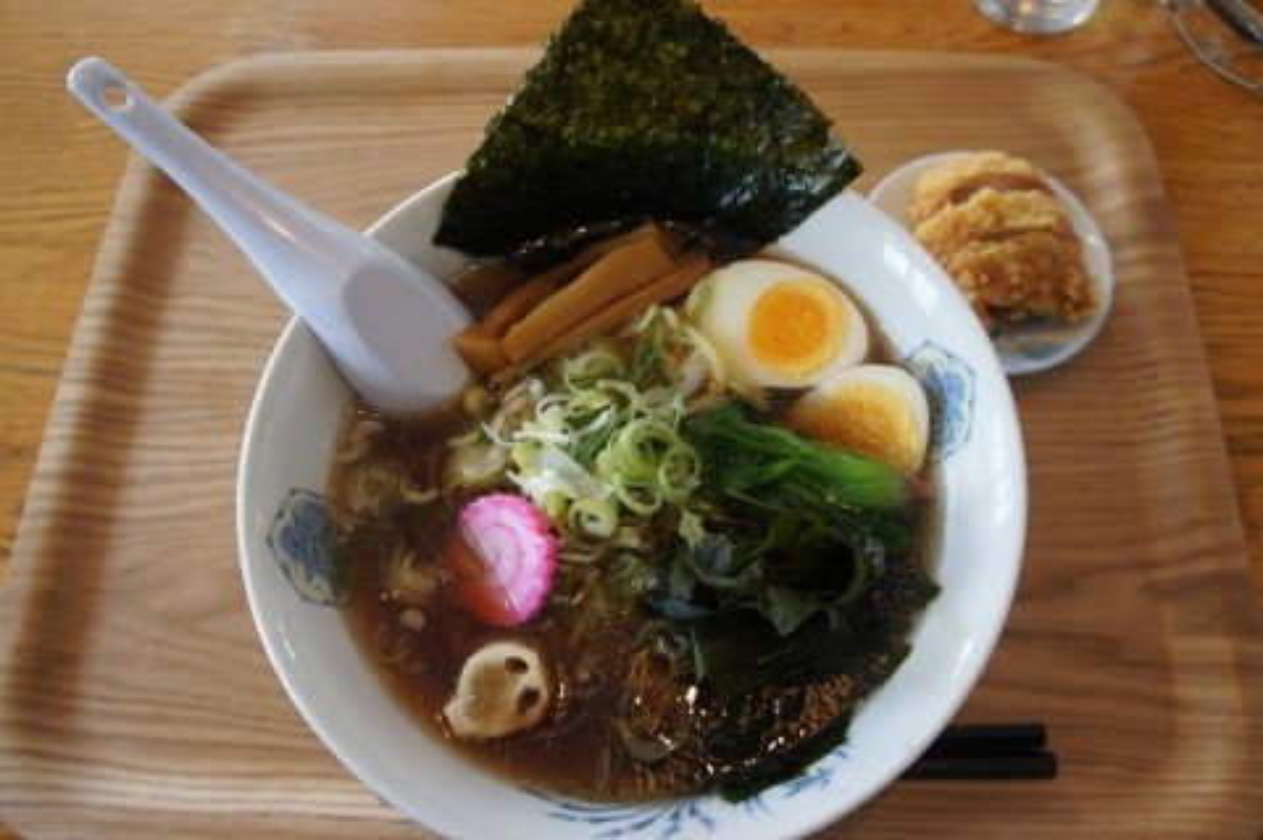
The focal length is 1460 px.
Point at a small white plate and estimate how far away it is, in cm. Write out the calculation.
Pixel: (1038, 333)
Edge pixels: (895, 169), (1093, 338)
Span in the image = √((1093 − 895)² + (338 − 169)²) = 260 px
True span ≈ 8.9 cm
Depth = focal length × true span / span in the image = 1460 × 8.9 / 260 = 50.0 cm
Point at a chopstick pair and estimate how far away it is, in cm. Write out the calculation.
Pixel: (988, 754)
Edge pixels: (903, 772), (1051, 751)
Span in the image = √((1051 − 903)² + (772 − 751)²) = 149 px
True span ≈ 4.4 cm
Depth = focal length × true span / span in the image = 1460 × 4.4 / 149 = 43.1 cm
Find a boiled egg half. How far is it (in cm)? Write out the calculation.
Pixel: (777, 325)
Edge pixels: (690, 298), (866, 348)
Span in the image = √((866 − 690)² + (348 − 298)²) = 183 px
True span ≈ 5.8 cm
Depth = focal length × true span / span in the image = 1460 × 5.8 / 183 = 46.3 cm
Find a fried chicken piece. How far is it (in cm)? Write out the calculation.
Pixel: (1003, 240)
Edge pixels: (935, 167), (1080, 319)
Span in the image = √((1080 − 935)² + (319 − 167)²) = 210 px
True span ≈ 7.2 cm
Depth = focal length × true span / span in the image = 1460 × 7.2 / 210 = 50.1 cm
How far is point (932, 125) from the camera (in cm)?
54.7
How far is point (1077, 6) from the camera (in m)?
0.58
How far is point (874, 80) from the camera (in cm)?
55.1
